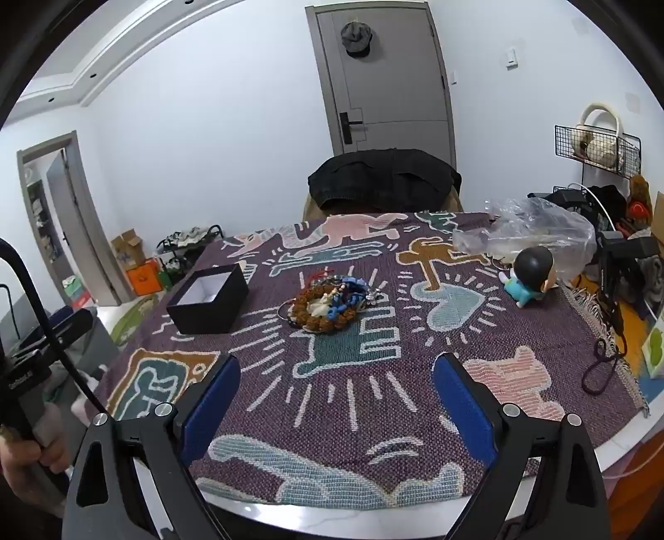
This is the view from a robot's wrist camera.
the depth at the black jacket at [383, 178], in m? 0.757
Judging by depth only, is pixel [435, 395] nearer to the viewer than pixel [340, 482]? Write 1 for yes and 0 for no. 0
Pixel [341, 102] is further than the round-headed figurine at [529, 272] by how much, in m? 1.148
